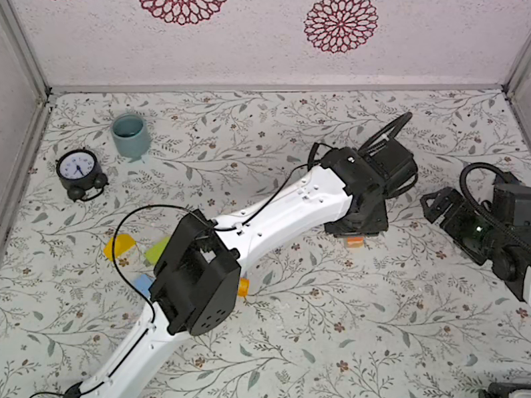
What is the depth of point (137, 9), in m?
1.107
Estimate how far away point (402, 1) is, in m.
1.110
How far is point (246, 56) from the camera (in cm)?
121.9
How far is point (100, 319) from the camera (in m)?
0.878
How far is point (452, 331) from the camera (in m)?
0.867
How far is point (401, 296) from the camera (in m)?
0.904
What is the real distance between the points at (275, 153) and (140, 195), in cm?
30.8
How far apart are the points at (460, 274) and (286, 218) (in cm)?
52.0
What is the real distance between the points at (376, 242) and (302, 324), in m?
0.223
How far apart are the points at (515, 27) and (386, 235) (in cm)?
58.9
